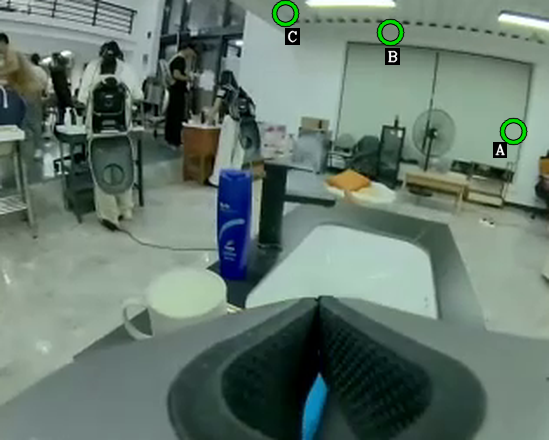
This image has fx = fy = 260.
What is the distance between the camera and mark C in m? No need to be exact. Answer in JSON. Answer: {"answer_m": 3.8}
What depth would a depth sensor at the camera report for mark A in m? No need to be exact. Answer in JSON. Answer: {"answer_m": 3.2}
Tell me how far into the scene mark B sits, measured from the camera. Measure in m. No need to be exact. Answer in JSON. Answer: {"answer_m": 3.6}
